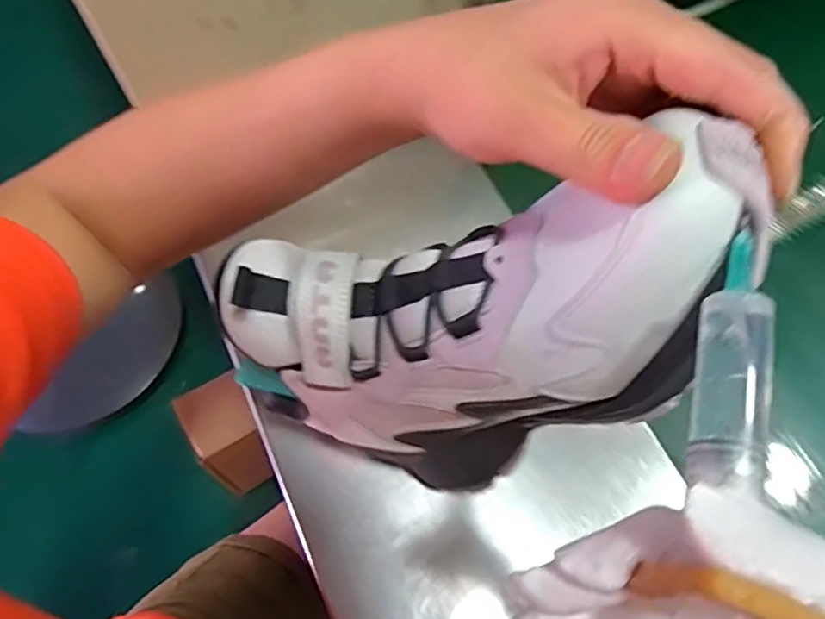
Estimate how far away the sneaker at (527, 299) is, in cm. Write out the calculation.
Opposite edges: (236, 351), (770, 184)
True size parallel to the image plane ≈ 22.4 cm
Size in the image = √((770 − 236)² + (351 − 184)²) = 560 px
Focal length ≈ 610 px
Distance from the camera = focal length × true size ÷ size in the image = 610 × 22.4 ÷ 560 = 24.4 cm
